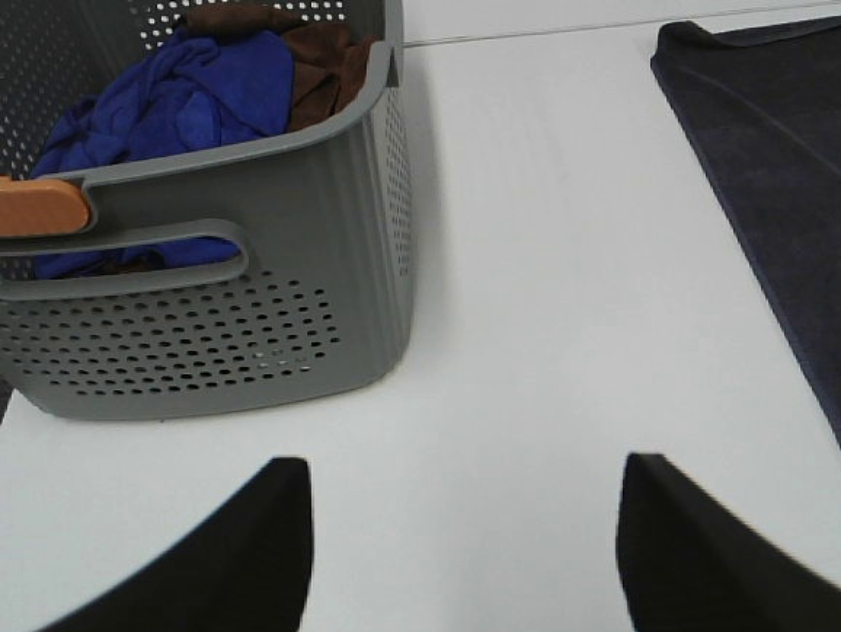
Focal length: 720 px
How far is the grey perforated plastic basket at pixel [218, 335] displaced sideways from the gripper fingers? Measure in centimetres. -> left by 12.1
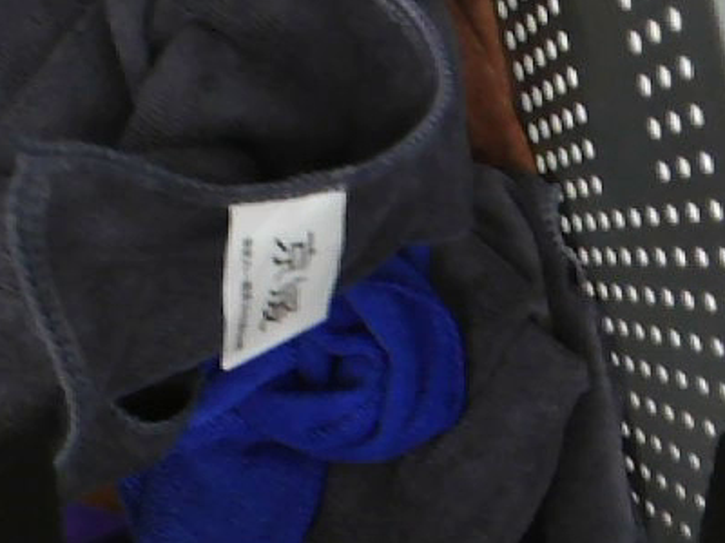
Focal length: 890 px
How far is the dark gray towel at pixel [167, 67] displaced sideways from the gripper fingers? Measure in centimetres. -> left by 4.8
